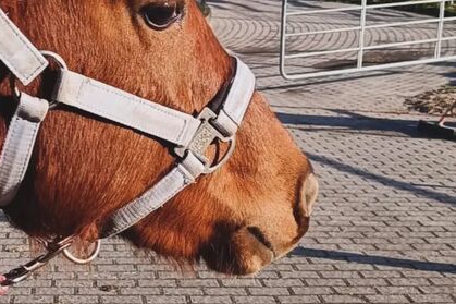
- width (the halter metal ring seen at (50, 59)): 4.8 cm
